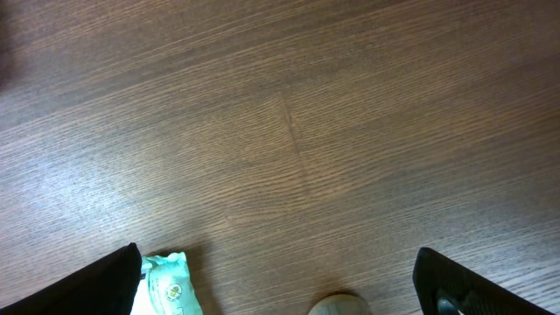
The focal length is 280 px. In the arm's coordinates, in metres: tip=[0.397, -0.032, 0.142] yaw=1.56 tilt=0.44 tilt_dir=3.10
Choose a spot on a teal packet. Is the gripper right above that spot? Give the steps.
Teal packet: pixel (166, 284)
Where the gripper would land: (275, 199)
Offset right in the image ~ -0.083 m
Offset up in the image ~ -0.061 m
Image right, in the arm's axes = (cos(yaw), sin(yaw)) = (cos(1.56), sin(1.56)) = (0.011, 1.000)
Image up, in the arm's axes = (-sin(yaw), cos(yaw)) = (-1.000, 0.011)
Move = offset right * image right + offset up * image up = -0.083 * (0.011, 1.000) + (-0.061) * (-1.000, 0.011) = (0.060, -0.084) m
Target = tip + move = (0.397, -0.032) + (0.060, -0.084) = (0.457, -0.116) m
Distance to move = sqrt(0.060**2 + (-0.084)**2) = 0.103 m
Lined up (within 0.02 m)? 0.103 >= 0.02, so no
